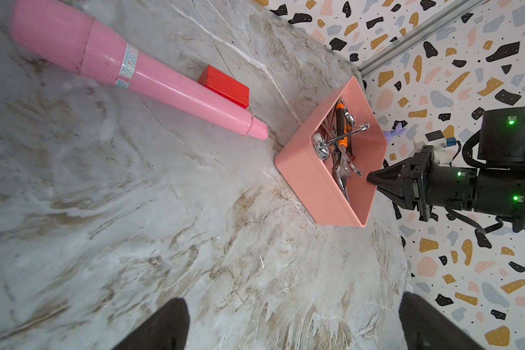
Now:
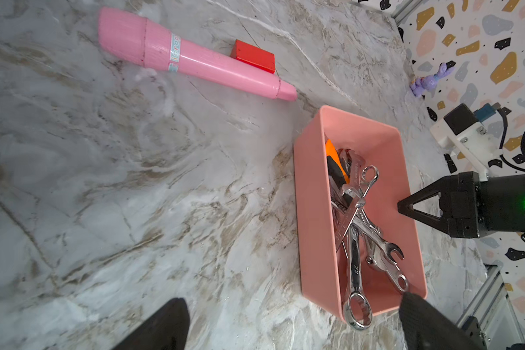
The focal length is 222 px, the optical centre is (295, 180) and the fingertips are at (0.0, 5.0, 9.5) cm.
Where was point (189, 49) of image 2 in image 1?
[148, 66]
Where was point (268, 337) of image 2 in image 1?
out of view
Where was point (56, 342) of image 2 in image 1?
out of view
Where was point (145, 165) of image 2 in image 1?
[57, 205]
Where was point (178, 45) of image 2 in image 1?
[133, 60]
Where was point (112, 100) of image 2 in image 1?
[19, 110]
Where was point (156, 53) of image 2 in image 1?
[100, 64]
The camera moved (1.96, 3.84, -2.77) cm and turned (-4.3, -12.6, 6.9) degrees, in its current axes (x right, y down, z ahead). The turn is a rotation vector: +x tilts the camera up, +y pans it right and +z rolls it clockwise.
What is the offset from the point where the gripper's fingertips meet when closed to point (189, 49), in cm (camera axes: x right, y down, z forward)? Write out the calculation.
In image 1: (148, 66)
Lens distortion: small, but non-square pixels can throw off triangulation
Depth ~ 24.6 cm
Right of the camera ~ -11.7 cm
Down from the camera ~ -13.7 cm
Offset = (right, down, depth) - fingertips = (-11.7, -13.7, 24.6) - (0.0, 5.0, 9.5) = (-11.7, -18.7, 15.1) cm
If I closed now, would that point be between the fingertips? no
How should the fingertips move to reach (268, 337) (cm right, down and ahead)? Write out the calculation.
In image 1: out of view, so can't triangulate
Depth ~ 26.0 cm
Right of the camera ~ -3.1 cm
Down from the camera ~ 17.1 cm
Offset = (right, down, depth) - fingertips = (-3.1, 17.1, 26.0) - (0.0, 5.0, 9.5) = (-3.1, 12.1, 16.5) cm
If I closed now, would that point be between the fingertips? no
